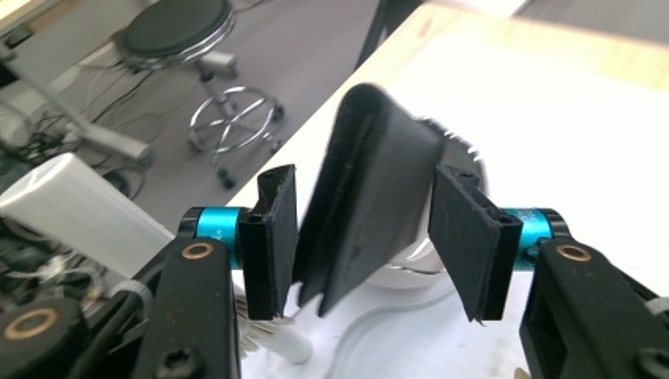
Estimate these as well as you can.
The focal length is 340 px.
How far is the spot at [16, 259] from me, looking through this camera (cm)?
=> 116.1 cm.
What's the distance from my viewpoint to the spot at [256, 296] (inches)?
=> 3.3 in.
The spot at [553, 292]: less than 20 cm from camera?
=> Yep.
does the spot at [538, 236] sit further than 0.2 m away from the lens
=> Nope.
